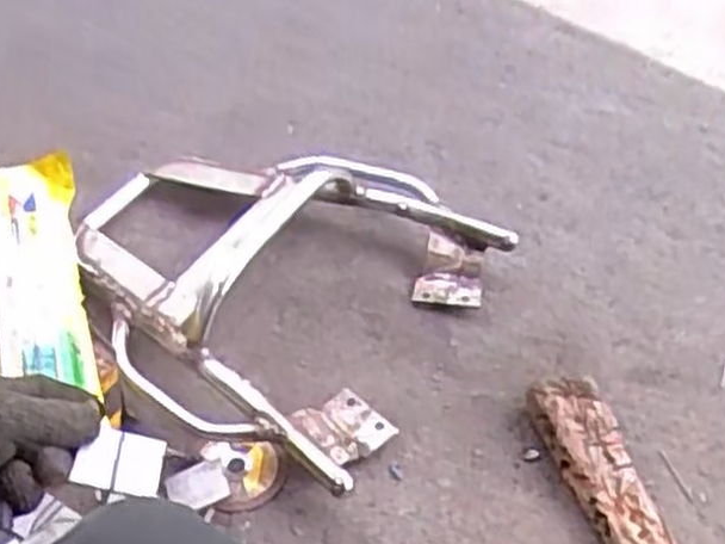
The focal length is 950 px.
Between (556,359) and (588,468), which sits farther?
(556,359)

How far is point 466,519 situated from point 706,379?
30.2cm

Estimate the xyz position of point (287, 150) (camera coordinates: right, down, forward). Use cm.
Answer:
(-8.9, -14.5, 113.7)

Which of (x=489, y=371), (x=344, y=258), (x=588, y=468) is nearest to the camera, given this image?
(x=588, y=468)

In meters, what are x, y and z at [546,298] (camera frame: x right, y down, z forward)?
(0.187, 0.027, 0.974)

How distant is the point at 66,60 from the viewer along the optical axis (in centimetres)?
117.5

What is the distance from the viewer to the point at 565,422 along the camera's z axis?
83.9cm

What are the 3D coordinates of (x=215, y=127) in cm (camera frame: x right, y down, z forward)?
(-18.9, -18.6, 121.5)

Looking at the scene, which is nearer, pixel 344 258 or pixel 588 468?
pixel 588 468

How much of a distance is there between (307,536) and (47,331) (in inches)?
10.60

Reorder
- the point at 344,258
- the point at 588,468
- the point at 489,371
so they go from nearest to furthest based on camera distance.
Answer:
1. the point at 588,468
2. the point at 489,371
3. the point at 344,258

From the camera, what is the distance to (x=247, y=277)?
96.8 cm

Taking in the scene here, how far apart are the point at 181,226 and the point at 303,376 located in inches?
9.02

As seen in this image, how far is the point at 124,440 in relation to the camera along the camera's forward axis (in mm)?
578

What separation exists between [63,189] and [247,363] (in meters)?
0.233

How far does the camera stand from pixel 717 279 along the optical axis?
1.042 m

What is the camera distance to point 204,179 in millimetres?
1025

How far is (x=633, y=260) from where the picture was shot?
103.3 centimetres

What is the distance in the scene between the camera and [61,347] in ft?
2.465

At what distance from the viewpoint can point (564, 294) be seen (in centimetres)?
99.6

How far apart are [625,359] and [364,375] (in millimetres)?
255

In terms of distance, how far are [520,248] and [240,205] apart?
0.298 m

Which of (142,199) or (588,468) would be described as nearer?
(588,468)
